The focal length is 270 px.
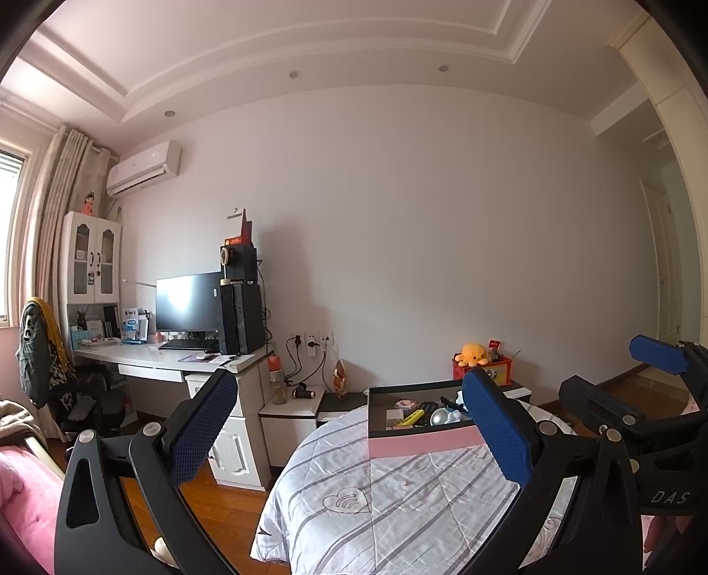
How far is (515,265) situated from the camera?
5.133 ft

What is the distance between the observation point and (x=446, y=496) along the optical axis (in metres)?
0.289

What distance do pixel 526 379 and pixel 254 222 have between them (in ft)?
6.998

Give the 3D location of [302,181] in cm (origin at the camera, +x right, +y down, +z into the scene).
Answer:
(-28.9, -70.8, 165.2)

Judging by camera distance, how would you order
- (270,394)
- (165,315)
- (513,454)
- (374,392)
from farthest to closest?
(165,315), (270,394), (374,392), (513,454)

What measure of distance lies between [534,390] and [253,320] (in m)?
1.929

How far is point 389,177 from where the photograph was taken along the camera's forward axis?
63.96 inches

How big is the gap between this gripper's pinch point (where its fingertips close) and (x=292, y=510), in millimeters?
338

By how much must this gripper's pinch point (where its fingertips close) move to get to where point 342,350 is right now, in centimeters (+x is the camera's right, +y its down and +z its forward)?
(-2.6, 31.6, 146.7)

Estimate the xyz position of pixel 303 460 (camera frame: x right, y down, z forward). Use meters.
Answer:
(-0.080, 0.308, 0.424)

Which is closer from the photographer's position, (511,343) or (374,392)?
(374,392)

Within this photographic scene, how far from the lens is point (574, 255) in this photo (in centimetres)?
153.8

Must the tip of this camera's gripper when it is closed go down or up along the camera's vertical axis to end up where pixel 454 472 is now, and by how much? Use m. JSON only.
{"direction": "down", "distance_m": 0.258}

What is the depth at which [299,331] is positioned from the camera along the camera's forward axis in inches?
63.53

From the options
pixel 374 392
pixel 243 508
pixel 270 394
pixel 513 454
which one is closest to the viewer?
pixel 513 454

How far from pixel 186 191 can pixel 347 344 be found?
1.629m

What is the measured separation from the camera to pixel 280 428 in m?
1.226

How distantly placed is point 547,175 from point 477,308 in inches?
49.88

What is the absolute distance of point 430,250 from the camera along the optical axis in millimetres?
1595

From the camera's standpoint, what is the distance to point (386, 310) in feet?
5.226

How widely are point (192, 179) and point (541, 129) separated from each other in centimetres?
287.4

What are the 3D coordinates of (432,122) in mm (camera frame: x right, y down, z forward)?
(610, -1208, 1622)

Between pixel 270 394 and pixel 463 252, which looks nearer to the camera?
pixel 270 394

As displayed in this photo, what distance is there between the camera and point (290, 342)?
160.3cm

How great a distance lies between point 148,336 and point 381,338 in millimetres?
1698

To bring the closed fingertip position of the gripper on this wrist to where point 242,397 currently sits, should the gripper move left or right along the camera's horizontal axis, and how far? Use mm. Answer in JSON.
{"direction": "left", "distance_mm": 473}

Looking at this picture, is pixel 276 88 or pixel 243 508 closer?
pixel 243 508
